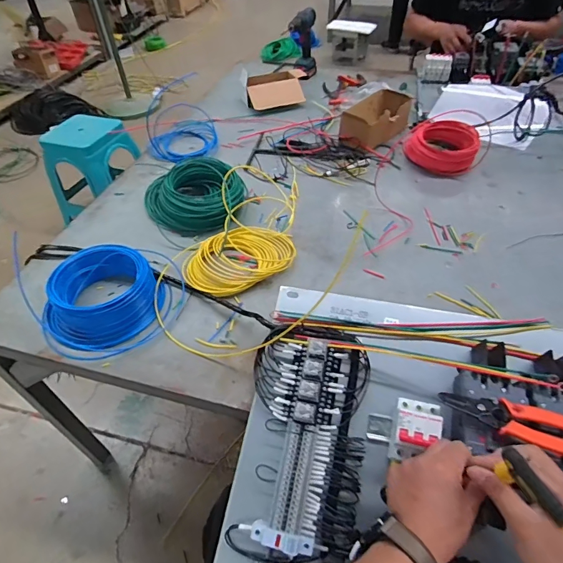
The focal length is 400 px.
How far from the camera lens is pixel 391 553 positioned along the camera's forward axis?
393 millimetres

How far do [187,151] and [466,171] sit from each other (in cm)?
76.6

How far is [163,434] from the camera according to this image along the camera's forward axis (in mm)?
1206

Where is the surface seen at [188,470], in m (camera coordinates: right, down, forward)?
(-0.260, 0.529, 1.124)

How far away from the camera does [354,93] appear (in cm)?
130.6

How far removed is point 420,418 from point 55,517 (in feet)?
3.413

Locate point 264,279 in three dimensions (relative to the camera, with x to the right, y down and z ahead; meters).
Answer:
(-0.034, -0.003, 0.793)

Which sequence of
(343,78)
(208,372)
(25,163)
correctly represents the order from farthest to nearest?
(25,163) > (343,78) > (208,372)

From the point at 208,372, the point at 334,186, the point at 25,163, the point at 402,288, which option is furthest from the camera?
the point at 25,163

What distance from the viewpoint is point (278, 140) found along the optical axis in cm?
114.4

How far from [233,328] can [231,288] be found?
8.3cm

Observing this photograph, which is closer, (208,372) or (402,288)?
(208,372)

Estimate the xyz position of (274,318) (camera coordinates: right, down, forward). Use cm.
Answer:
(-1.1, 5.9, 65.2)

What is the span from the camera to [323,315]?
646mm

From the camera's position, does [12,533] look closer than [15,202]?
Yes

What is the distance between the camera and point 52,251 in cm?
85.3

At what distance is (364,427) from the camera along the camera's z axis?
0.567m

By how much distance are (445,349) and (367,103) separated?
2.825ft

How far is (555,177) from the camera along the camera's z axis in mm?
1007

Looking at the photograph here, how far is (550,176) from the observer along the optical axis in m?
1.012

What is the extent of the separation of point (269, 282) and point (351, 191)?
0.352 m

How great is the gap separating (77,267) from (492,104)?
113.6 cm

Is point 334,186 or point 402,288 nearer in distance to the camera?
point 402,288
